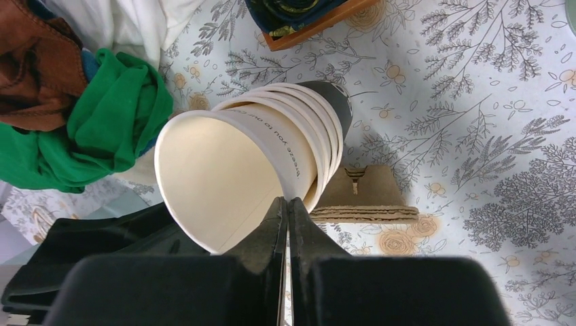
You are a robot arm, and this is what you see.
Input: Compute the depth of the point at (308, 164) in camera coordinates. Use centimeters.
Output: It's 17.1 cm away.
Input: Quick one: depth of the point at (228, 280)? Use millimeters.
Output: 33 mm, roughly.
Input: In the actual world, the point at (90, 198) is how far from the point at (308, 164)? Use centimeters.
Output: That's roughly 53.0 cm.
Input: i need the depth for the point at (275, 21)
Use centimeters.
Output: The camera is 24.1 cm from the point at (275, 21).
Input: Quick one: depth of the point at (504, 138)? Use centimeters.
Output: That's 27.4 cm.
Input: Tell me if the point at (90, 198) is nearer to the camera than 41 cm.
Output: No
